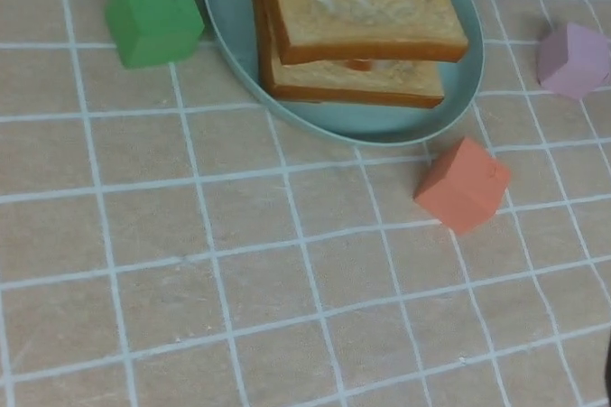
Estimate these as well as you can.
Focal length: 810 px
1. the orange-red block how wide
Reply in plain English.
The orange-red block is approximately 4.3 centimetres in width.
